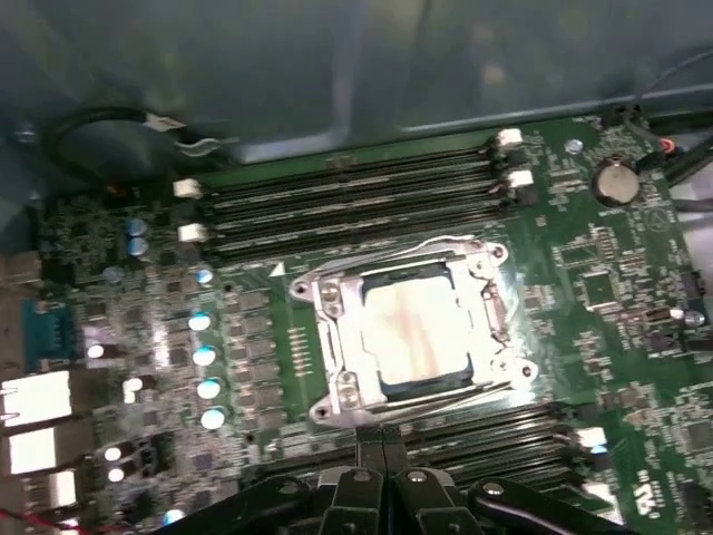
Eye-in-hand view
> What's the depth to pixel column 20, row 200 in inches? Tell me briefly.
Maybe 6.0 inches.
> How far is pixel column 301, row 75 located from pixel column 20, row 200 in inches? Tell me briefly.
Around 4.3 inches, point to point.
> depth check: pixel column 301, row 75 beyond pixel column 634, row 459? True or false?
False
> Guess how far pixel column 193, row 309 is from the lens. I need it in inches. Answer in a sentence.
The depth is 7.8 inches.
